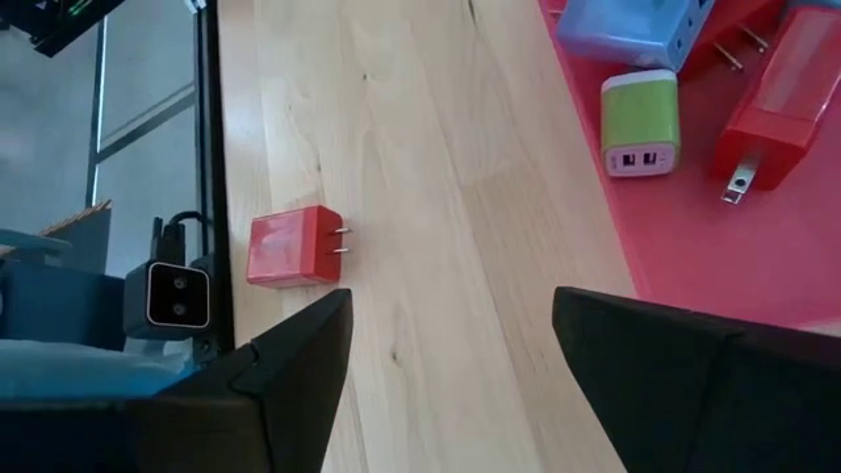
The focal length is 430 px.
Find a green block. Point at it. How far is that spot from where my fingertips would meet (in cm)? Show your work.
Where the fingertips would meet: at (460, 308), depth ≈ 10.9 cm
Green block: at (641, 124), depth ≈ 19.0 cm
Forward = object depth − fingertip depth = 19.0 − 10.9 = 8.1 cm
Right of the fingertips ≈ 8.9 cm
Down from the fingertips ≈ -6.8 cm
Straight-line distance = √(forward² + right² + down²) = √(8.1² + 8.9² + (-6.8)²) = 13.8 cm
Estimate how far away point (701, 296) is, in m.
0.190
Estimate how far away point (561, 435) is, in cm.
19.9
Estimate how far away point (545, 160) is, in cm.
23.9
